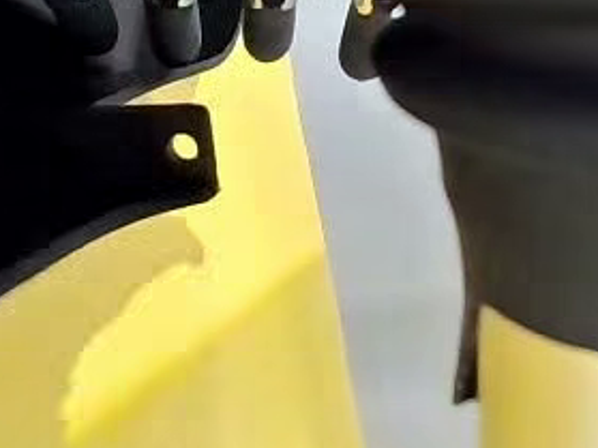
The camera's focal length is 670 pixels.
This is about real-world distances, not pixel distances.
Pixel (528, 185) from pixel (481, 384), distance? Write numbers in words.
thirty-two millimetres
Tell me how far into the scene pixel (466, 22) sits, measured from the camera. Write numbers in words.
sixty-one millimetres
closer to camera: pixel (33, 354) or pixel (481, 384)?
pixel (481, 384)
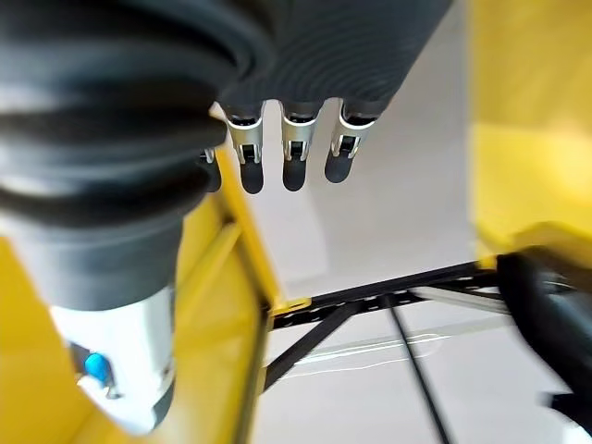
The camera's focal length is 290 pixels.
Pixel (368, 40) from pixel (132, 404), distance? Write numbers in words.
one hundred nine millimetres
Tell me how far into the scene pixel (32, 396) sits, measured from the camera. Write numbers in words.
one hundred seventy-three millimetres
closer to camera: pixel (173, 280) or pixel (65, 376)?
pixel (173, 280)
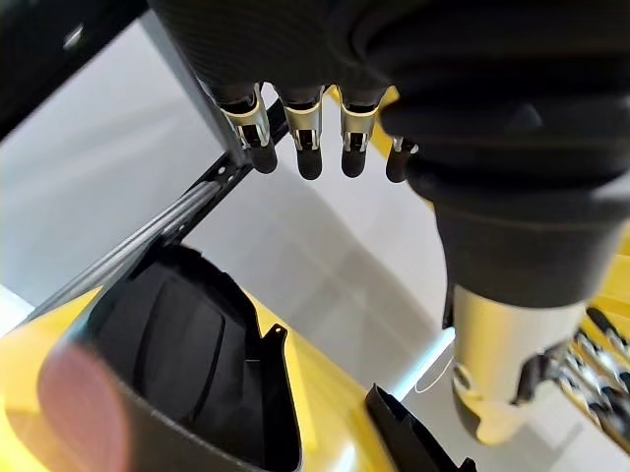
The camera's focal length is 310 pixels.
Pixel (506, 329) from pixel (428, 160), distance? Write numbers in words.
forty-four millimetres
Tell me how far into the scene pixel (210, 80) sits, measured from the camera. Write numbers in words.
eighty-five millimetres
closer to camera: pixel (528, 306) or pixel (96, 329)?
pixel (528, 306)
